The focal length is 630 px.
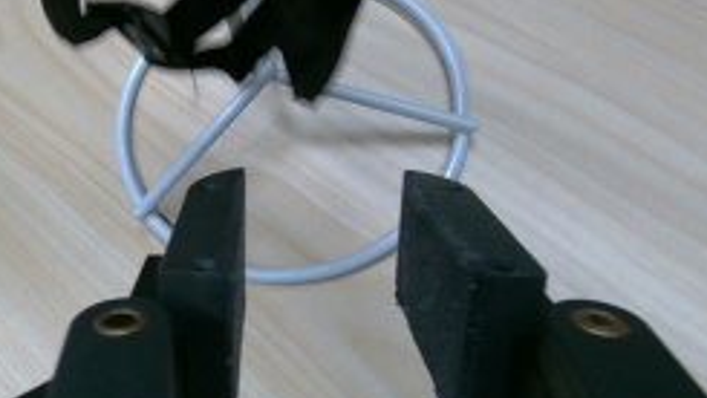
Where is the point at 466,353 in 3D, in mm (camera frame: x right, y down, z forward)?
(13, 19, 79)

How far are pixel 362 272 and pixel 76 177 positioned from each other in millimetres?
117

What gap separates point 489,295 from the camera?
0.076 meters

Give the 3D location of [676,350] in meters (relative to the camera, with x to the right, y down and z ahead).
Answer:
(0.097, 0.046, 0.206)

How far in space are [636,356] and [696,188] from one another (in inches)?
6.99

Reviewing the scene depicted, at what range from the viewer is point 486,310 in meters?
0.077

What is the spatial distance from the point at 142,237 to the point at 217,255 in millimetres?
160

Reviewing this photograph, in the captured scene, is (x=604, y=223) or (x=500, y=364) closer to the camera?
(x=500, y=364)

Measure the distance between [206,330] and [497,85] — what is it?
7.55 inches

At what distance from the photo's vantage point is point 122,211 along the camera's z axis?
0.749 feet

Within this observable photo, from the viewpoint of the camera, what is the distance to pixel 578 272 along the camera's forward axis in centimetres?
21.6

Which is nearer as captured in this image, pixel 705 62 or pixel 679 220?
pixel 679 220

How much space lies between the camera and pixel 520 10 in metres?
0.254

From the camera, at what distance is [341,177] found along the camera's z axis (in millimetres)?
230

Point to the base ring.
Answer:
(295, 128)

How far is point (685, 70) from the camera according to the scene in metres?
0.241

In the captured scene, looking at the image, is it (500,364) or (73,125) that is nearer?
(500,364)

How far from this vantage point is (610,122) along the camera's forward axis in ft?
0.770
